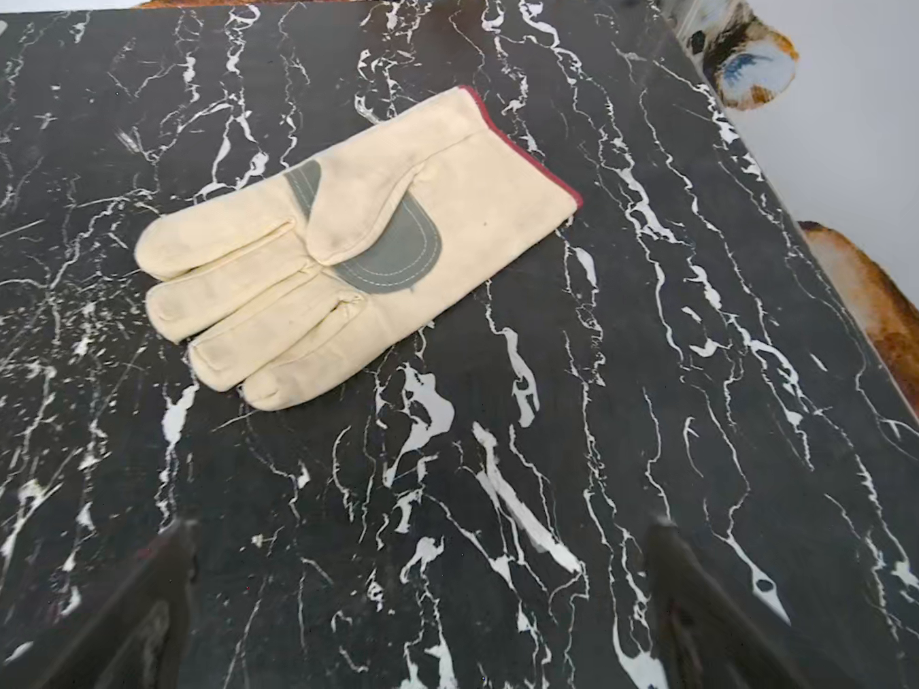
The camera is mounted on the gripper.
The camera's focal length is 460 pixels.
(1) Tell me whether the jaws would still fall short of the cream work glove at (354, 248) once pushed 20 inches along their axis.
Solution: No
(2) Operator question: is the cream work glove at (354, 248) on the right of the gripper?
Solution: No
